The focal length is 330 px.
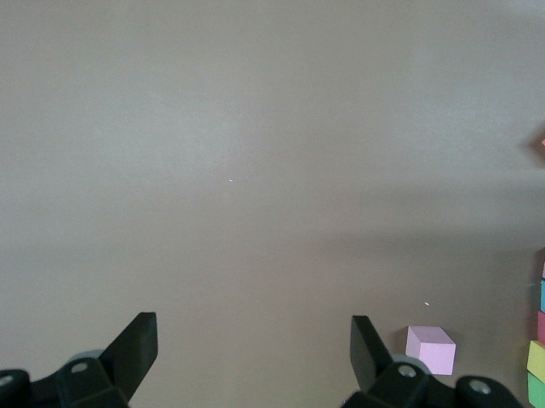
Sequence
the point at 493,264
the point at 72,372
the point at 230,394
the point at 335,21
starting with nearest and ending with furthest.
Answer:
the point at 72,372, the point at 335,21, the point at 493,264, the point at 230,394

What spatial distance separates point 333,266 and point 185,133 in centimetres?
36.7

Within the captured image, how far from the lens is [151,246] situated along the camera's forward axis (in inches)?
24.71

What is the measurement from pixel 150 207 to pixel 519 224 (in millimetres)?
680

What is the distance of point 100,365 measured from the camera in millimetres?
108

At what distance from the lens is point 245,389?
25.83 inches

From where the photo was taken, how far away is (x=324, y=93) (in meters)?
0.580

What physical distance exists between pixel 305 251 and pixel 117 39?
1.676 ft

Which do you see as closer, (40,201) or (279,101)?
(279,101)

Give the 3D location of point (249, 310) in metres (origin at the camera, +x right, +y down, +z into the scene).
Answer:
(-0.049, 0.199, 0.636)

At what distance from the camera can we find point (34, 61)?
0.593m

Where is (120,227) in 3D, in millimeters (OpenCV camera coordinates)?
(-294, 38, 625)

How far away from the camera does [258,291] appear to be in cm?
63.0

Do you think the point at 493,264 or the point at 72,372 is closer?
the point at 72,372

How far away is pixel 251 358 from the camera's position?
648 millimetres

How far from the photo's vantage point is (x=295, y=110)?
0.586 meters

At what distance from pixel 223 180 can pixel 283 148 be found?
124mm

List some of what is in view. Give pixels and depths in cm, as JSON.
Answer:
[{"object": "lone pink block", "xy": [430, 348], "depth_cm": 57.1}]
